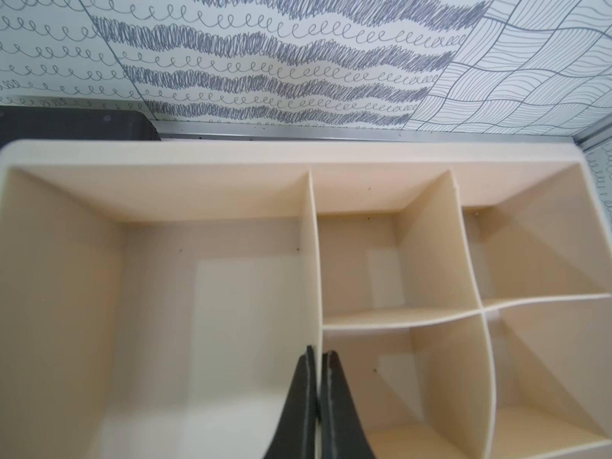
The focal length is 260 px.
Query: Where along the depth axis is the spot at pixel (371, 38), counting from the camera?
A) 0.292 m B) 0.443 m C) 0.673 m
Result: A
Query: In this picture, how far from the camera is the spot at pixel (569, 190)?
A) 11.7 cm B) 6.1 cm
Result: A
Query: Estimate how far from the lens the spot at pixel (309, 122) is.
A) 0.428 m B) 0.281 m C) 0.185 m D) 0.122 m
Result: A
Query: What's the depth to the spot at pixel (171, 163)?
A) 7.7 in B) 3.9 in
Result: B
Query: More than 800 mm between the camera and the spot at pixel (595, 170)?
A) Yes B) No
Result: B
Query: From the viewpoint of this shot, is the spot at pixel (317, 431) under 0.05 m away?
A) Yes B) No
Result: B
